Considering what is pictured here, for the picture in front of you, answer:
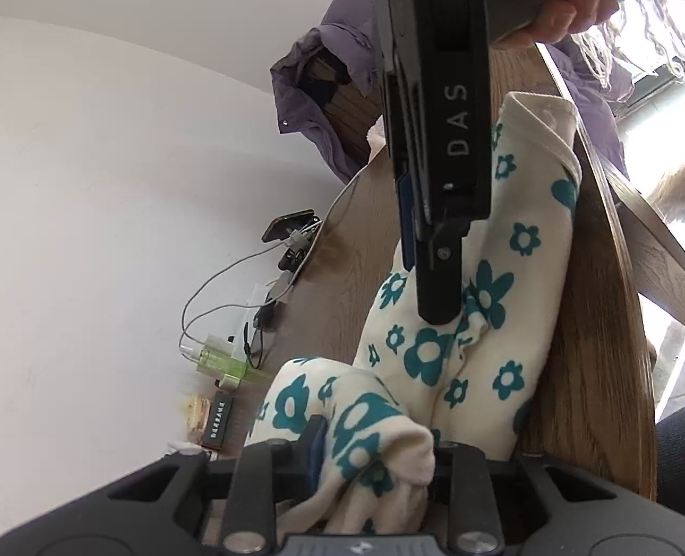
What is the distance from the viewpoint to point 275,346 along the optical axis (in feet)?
1.703

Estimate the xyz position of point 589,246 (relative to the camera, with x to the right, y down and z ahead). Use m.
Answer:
(0.083, -0.013, 0.116)

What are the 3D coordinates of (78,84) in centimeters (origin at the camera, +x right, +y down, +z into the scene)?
(-83.2, -64.9, 92.9)

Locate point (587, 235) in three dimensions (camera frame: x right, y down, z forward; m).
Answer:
(0.085, -0.018, 0.118)

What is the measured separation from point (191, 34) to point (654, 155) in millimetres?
1458

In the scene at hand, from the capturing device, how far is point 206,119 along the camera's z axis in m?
1.082

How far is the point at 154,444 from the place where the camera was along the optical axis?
669mm

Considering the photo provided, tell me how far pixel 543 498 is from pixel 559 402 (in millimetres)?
45

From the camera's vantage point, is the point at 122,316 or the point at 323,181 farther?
the point at 323,181

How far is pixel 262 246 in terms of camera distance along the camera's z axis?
0.983 meters

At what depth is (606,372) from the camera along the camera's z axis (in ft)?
0.295

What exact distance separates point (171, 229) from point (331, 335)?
2.340 ft

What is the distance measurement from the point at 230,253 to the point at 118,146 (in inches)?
18.21

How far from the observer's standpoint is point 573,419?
0.093 meters

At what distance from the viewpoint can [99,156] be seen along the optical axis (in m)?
0.873

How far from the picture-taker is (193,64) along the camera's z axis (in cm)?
115.7

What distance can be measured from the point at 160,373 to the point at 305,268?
0.429 metres

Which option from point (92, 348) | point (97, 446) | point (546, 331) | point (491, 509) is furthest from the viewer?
point (92, 348)

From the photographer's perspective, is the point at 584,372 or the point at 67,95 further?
the point at 67,95

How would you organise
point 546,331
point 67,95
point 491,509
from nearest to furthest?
point 491,509
point 546,331
point 67,95

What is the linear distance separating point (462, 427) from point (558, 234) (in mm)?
72

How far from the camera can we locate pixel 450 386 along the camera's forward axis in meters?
0.131

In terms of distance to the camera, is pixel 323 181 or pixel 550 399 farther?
pixel 323 181
